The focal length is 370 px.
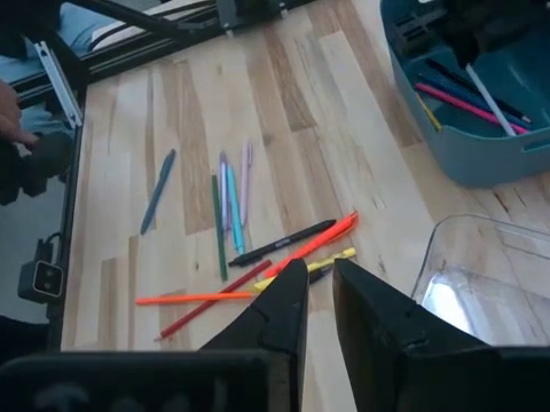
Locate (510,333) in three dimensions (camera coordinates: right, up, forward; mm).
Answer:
(232, -126, 357)

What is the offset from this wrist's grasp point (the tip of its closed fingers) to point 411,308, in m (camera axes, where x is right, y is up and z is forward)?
(0.014, -0.001, -0.037)

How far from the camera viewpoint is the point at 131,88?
70.0cm

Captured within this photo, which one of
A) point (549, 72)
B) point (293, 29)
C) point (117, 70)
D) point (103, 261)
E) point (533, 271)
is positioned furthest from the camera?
point (117, 70)

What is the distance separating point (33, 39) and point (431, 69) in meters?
0.66

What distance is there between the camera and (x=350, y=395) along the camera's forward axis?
0.37 m

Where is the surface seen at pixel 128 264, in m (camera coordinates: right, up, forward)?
(-0.200, -0.081, 0.512)

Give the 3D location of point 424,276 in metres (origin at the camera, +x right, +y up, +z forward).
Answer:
(0.162, -0.076, 0.398)

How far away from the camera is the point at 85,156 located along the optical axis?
641 mm

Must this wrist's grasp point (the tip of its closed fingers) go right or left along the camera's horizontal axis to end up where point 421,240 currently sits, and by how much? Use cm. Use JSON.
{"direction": "right", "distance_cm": 15.6}

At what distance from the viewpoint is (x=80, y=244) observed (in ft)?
1.81

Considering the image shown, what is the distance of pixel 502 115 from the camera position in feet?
1.51

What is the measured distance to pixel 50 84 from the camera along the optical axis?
74.4 centimetres

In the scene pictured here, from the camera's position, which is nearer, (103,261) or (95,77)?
(103,261)

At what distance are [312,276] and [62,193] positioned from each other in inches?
18.03

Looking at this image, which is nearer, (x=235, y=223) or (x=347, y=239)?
(x=347, y=239)

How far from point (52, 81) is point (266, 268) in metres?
0.54

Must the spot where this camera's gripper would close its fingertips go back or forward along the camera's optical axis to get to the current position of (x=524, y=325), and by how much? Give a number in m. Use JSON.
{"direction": "forward", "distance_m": 0.248}

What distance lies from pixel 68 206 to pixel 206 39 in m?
0.39

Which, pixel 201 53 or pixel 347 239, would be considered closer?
pixel 347 239

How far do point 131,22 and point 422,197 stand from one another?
580 millimetres

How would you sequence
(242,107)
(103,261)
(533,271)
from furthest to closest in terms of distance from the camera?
1. (242,107)
2. (103,261)
3. (533,271)

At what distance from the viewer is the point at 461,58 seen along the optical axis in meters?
0.42

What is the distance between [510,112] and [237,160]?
0.37m

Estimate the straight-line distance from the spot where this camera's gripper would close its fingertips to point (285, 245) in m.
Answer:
0.36

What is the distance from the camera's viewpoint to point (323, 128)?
538 millimetres

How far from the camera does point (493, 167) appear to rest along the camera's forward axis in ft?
1.23
